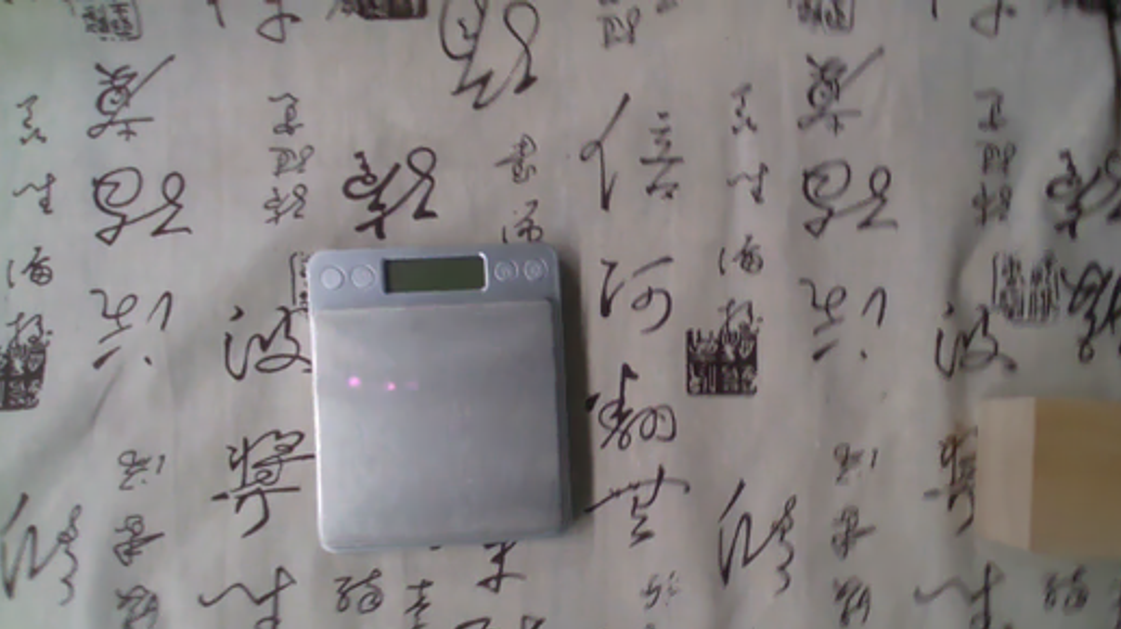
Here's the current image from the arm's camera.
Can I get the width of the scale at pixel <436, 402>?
About 10.2cm.
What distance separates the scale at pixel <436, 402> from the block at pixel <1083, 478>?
About 25.5cm.
